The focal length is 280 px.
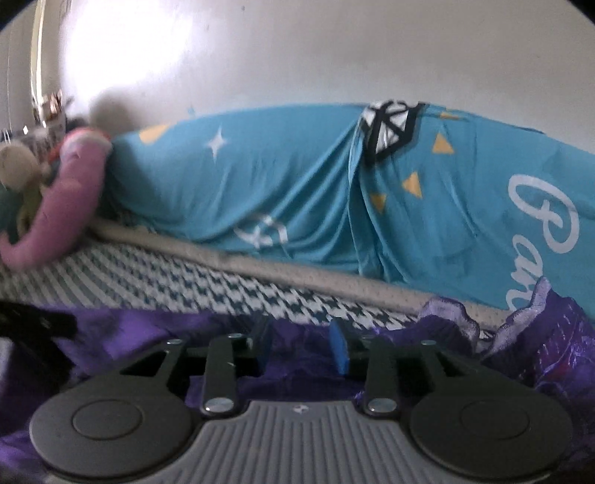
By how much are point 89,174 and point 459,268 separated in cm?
55.1

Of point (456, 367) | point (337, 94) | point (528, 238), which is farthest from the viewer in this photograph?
point (337, 94)

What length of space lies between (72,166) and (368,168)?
0.48m

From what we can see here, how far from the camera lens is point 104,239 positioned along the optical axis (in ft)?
1.31

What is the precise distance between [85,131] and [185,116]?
0.761ft

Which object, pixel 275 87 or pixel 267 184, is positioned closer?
pixel 267 184

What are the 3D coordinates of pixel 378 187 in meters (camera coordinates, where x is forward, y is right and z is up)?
(0.234, 0.069, 0.063)

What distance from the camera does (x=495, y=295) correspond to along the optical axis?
0.665ft

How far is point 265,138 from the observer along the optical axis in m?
0.28

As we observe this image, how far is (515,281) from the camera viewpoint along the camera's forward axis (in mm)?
191

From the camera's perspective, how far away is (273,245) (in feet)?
0.98

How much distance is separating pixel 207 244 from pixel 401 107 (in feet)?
0.92

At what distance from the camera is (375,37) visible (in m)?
0.24

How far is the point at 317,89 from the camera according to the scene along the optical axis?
312 millimetres

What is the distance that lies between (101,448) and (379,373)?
7.0 cm

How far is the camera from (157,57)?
0.39 metres

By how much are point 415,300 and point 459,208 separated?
0.09 metres

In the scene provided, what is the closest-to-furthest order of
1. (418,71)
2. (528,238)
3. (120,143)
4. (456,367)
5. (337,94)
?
(456,367), (528,238), (418,71), (337,94), (120,143)

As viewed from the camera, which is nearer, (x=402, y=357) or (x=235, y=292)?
(x=402, y=357)

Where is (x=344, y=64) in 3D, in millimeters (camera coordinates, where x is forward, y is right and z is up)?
(280, 55, 241)

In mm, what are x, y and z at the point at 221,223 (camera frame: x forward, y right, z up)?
(328, -97, 41)

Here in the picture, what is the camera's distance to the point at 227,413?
5.3 centimetres
